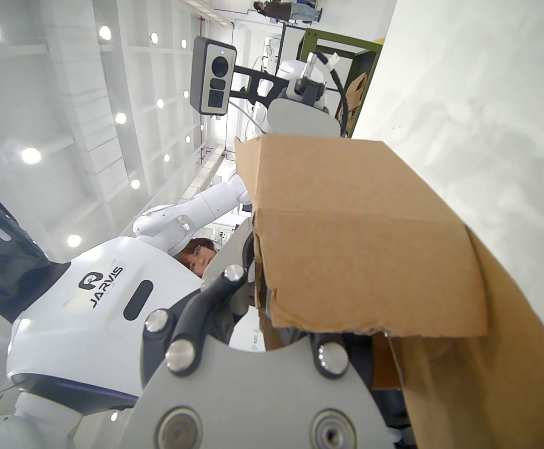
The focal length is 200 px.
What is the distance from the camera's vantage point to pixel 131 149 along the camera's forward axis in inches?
177.23

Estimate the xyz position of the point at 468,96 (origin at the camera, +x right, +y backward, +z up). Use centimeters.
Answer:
(27.7, -24.7, 16.2)

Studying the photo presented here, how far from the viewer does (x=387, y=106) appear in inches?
17.51

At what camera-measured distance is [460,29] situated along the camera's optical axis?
0.838 feet

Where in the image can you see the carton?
(361, 238)

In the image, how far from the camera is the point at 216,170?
6541 mm

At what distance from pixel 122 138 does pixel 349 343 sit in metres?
5.61

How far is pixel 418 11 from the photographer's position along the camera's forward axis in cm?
34.7

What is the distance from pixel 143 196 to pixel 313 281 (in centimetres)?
582.8

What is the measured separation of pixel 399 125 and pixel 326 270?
18.37 inches

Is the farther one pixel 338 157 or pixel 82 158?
pixel 82 158

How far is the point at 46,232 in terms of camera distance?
10.345ft

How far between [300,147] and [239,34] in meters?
7.31

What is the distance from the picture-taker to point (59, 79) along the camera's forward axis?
9.498 feet

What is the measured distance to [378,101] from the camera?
0.48 m

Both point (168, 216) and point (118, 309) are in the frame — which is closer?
point (118, 309)

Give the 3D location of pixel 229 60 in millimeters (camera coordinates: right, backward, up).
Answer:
(-35, -188, 148)

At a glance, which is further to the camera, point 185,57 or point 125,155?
point 185,57
